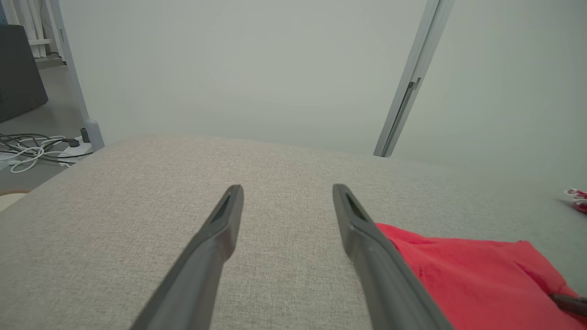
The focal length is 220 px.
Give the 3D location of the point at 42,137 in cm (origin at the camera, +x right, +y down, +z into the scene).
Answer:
(-124.5, -18.7, 105.0)

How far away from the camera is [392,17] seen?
1.897 ft

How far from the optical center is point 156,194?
0.274 meters

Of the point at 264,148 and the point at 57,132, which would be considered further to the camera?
the point at 57,132

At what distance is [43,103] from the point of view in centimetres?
126.8

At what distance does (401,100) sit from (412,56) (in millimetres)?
124

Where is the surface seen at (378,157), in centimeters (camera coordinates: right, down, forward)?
(17.2, -3.5, 45.6)

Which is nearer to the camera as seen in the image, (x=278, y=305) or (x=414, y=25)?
(x=278, y=305)

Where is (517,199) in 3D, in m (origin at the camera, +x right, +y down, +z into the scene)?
(0.393, 0.043, 0.381)

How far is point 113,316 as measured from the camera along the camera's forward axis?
0.161 meters

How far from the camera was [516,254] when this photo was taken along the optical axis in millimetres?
231

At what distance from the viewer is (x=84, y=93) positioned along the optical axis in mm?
694

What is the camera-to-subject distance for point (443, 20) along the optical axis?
1.914ft

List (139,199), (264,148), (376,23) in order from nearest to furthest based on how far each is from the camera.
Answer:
1. (139,199)
2. (264,148)
3. (376,23)

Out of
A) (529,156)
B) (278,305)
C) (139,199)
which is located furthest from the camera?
(529,156)

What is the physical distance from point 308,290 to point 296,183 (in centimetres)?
16.0

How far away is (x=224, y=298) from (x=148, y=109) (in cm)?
74.9

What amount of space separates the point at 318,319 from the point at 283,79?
24.97 inches

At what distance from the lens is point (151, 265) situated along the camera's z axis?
19.6cm

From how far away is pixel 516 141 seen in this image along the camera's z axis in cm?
74.2

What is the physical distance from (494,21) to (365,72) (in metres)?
0.361

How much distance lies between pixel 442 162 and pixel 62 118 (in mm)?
1958

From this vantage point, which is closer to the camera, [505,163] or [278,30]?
[278,30]
